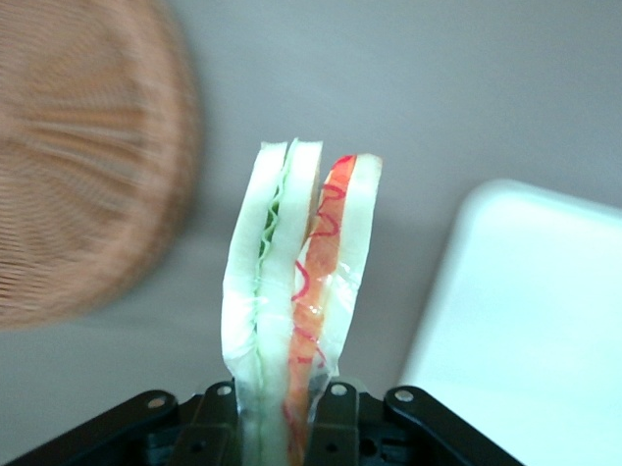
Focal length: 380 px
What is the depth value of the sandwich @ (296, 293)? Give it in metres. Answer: Roughly 0.128 metres.
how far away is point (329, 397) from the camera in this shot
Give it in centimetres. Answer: Looks like 11.3 centimetres.
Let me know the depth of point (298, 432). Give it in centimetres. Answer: 11.8 centimetres from the camera.
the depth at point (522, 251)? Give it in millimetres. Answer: It's roughly 305 millimetres from the lens.
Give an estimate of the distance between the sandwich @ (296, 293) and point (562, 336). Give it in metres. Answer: Around 0.301 metres.
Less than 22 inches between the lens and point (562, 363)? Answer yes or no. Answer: Yes
